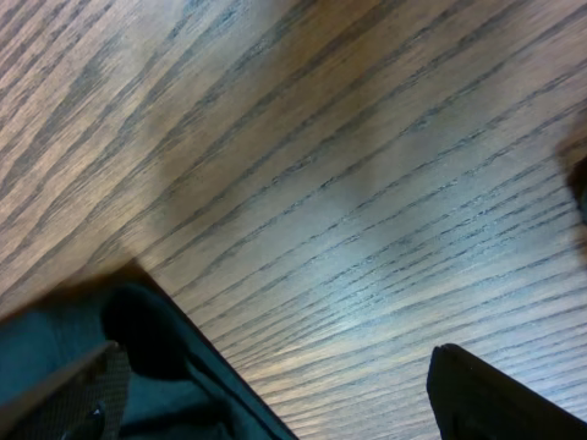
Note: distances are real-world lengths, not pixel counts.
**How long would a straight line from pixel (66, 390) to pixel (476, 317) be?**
~13.0 centimeters

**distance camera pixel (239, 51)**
~10.1 centimeters

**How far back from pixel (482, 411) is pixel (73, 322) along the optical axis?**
~6.9 centimeters

